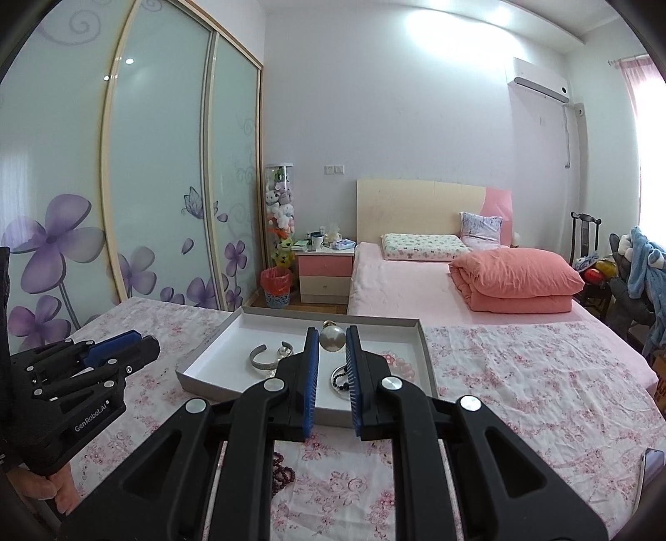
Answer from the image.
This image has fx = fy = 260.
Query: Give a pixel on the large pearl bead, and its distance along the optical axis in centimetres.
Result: column 332, row 338, 13 centimetres
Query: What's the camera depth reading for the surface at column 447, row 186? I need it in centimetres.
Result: 201 centimetres
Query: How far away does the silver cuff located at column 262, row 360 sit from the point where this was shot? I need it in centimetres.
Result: 36 centimetres
